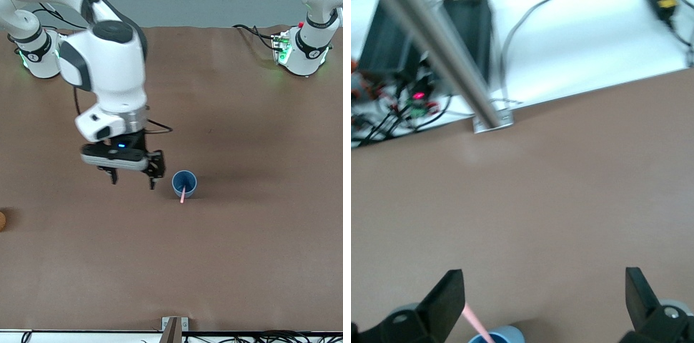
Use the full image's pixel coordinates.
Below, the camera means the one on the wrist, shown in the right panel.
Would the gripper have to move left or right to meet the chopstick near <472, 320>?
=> left
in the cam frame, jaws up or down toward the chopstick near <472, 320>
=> down
